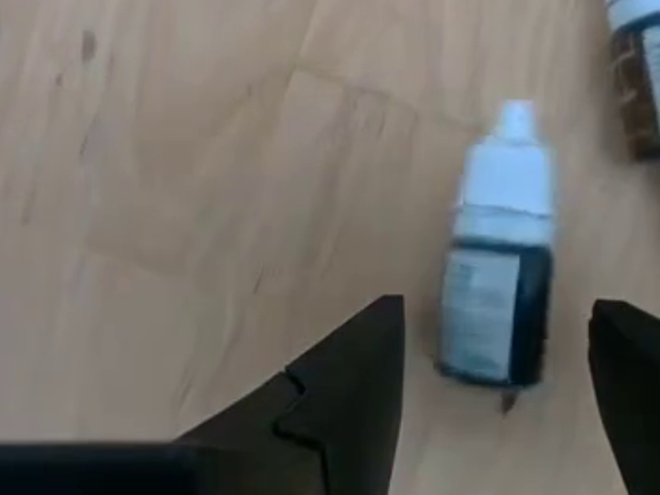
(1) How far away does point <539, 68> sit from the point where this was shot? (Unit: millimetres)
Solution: ~103 millimetres
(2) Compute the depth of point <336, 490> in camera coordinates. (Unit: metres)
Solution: ~0.065 metres
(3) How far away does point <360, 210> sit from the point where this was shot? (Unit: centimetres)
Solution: ~10.7 centimetres
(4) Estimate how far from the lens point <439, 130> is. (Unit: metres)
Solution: ~0.106 metres
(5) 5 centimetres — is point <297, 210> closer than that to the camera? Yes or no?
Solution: No
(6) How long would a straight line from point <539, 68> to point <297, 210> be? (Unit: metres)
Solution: ~0.050 metres
